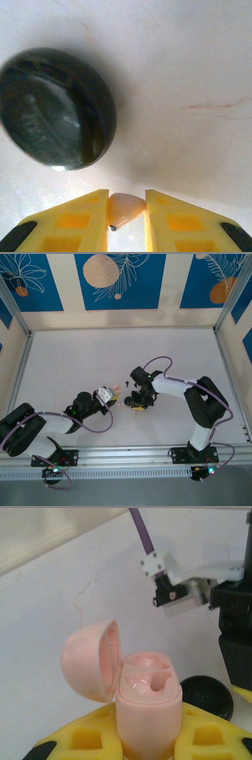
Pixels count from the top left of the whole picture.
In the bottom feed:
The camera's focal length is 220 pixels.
> what is distance of the pink case @ [148, 716] to the camera
(Unit: m) Round it. Number only.
0.06
> what is distance of the spot at [37, 694] to the camera
(Unit: m) Round it. Number only.
0.24
> what is distance of the spot at [7, 633] to the camera
(Unit: m) Round it. Number only.
0.33
> what is distance of the spot at [210, 631] to the camera
(Unit: m) Round it. Number only.
0.25
> what is distance of the spot at [50, 629] to the camera
(Unit: m) Round it. Number only.
0.31
> what is distance of the spot at [4, 571] to the camera
(Unit: m) Round it. Number only.
0.52
> Tell me the distance between the pink case @ [148, 716] and the spot at [210, 631]. (Unit: m) Round it. Number only.
0.21
